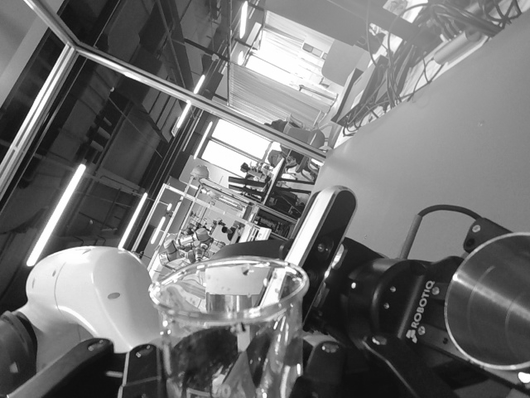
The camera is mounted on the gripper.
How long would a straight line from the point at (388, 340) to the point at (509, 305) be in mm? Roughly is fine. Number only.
69
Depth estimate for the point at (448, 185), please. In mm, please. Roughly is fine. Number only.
463
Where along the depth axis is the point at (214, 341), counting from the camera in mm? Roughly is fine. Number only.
95
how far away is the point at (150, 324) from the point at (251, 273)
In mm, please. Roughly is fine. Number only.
307
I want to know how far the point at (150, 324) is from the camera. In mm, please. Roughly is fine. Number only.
384
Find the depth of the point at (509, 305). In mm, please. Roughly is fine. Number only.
132
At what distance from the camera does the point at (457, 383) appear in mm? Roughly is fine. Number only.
158
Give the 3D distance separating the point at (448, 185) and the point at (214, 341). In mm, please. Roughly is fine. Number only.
467
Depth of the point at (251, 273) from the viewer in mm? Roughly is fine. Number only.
135
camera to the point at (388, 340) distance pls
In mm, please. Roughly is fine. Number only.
102
